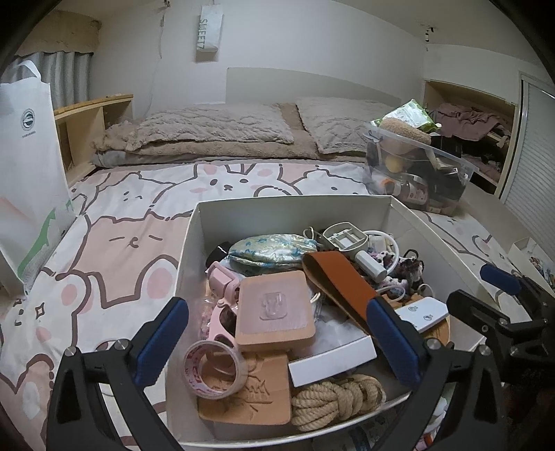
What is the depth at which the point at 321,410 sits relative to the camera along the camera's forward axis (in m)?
0.107

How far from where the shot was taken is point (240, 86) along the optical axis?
0.939 meters

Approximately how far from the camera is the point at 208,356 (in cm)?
14.4

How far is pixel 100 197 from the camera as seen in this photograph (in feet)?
1.484

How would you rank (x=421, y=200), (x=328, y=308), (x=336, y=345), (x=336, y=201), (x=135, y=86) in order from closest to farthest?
(x=336, y=345) < (x=328, y=308) < (x=336, y=201) < (x=421, y=200) < (x=135, y=86)

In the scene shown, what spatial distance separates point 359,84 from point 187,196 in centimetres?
124.5

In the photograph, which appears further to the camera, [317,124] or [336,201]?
[317,124]

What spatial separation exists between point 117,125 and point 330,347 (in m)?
1.164

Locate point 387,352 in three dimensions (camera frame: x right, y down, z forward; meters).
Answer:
(0.052, 0.053, 0.078)

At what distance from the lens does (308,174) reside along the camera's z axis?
64.7cm

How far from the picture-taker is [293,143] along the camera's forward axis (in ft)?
2.587

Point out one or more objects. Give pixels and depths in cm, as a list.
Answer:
- tape roll (215,368): 14.0 cm
- white container (194,249): 22.2 cm

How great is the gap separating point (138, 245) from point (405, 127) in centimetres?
66.5

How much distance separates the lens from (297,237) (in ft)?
0.864

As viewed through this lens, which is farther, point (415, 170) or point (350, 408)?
point (415, 170)

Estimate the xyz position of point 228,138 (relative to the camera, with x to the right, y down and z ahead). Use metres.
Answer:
(-0.175, -0.373, 0.730)

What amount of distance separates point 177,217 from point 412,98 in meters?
1.697

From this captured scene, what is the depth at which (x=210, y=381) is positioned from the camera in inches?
5.26
